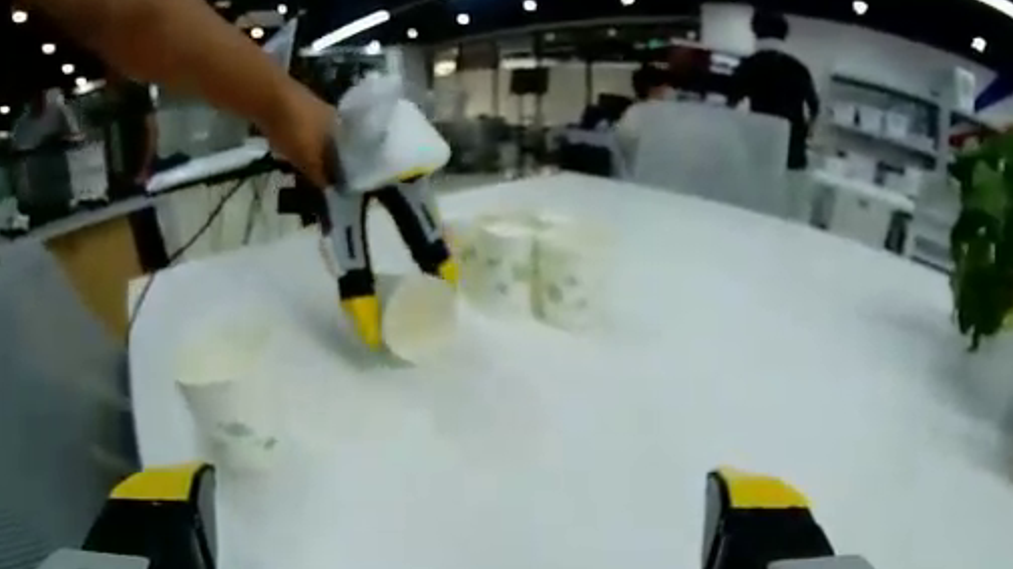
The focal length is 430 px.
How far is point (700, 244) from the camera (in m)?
0.626
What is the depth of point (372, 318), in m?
0.327
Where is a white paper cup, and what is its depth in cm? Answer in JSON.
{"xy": [575, 254], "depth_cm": 36.7}
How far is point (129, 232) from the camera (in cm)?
150.7
